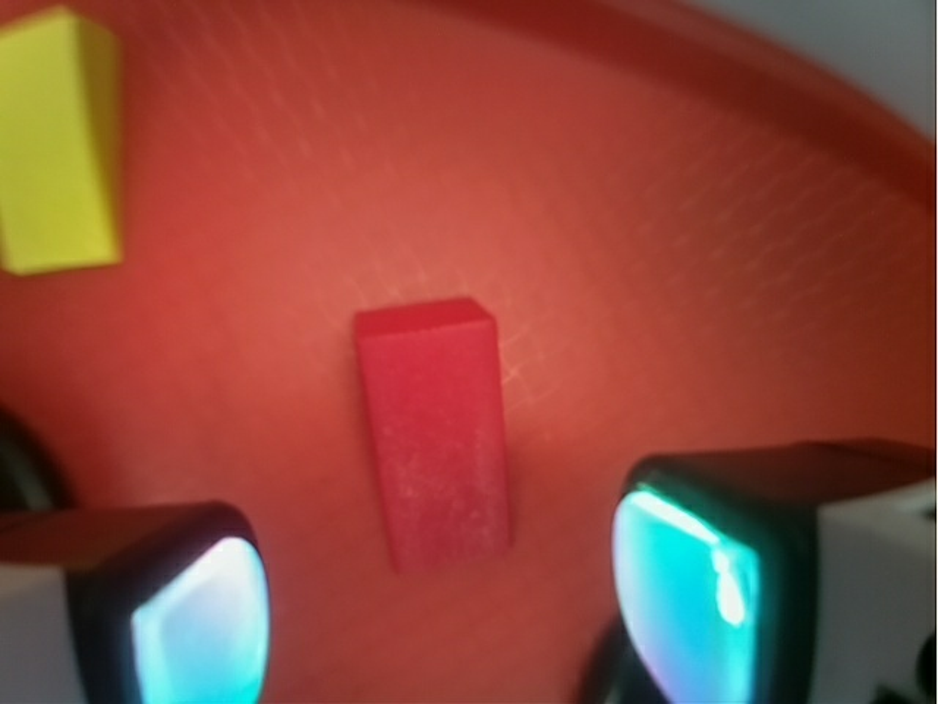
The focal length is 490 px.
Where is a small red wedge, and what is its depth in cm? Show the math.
Position in the image: (433, 433)
Opposite edges: (421, 304), (454, 563)
Size in pixels = sqrt((454 - 421)^2 + (563 - 304)^2) = 261 px
True size ≈ 6.3 cm
Distance from the camera = focal length * true size / size in pixels = 490 * 6.3 / 261 = 11.8 cm
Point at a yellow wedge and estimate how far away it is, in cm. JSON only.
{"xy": [57, 138], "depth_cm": 10.6}
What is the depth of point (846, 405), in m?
0.14
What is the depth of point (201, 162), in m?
0.12
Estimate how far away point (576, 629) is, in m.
0.13
